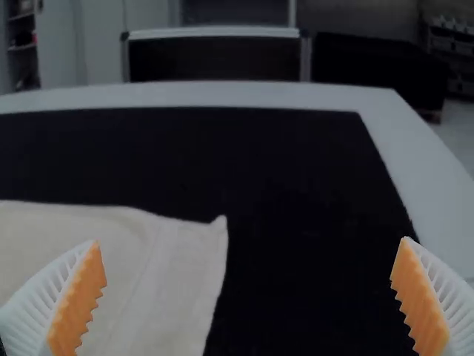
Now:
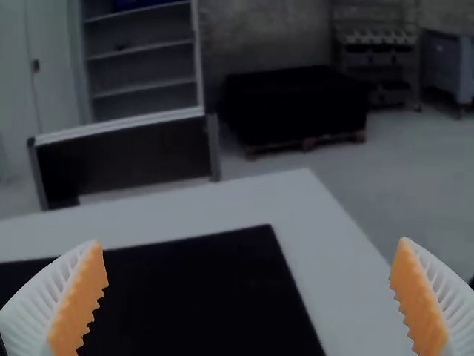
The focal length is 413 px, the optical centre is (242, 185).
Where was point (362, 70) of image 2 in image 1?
[444, 55]
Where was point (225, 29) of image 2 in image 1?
out of view
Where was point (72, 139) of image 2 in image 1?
[167, 37]
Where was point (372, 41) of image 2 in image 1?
[456, 28]
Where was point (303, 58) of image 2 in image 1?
[391, 31]
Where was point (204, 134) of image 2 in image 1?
[296, 55]
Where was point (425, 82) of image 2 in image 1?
out of view
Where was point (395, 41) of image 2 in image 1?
out of view
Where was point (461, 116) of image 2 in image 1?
out of view
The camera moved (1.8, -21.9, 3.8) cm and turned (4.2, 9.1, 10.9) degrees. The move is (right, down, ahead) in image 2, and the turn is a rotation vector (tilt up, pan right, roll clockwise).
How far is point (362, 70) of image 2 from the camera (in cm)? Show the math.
Same point in image 1: (444, 55)
Lens distortion: too large to triangulate
Depth ≈ 375.6 cm
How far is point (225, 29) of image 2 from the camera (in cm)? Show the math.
Same point in image 1: out of view, so can't triangulate
Depth ≈ 360.0 cm
